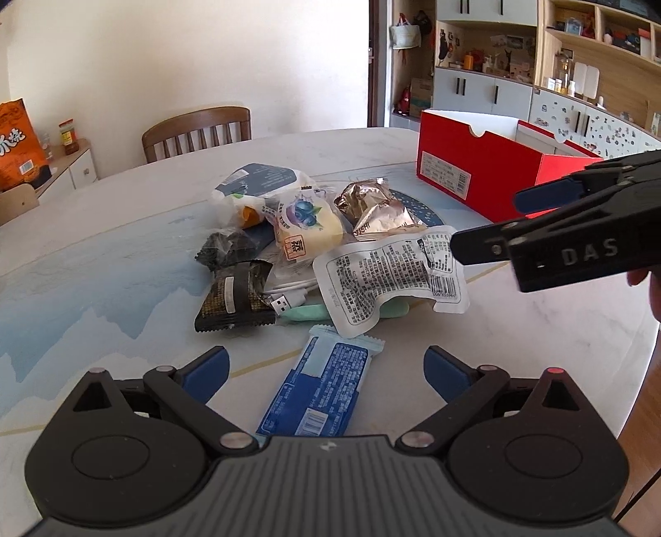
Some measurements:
Range to pixel (257, 303)? Answer: ~20.7 cm
Which one is closer to the lens, pixel (345, 19) or pixel (313, 362), in this image? Answer: pixel (313, 362)
Which sits in front relative to the camera, pixel (252, 407) or pixel (331, 321)? Answer: pixel (252, 407)
What depth would a depth sensor at the camera report for pixel (387, 143)? Answer: ~62.5 cm
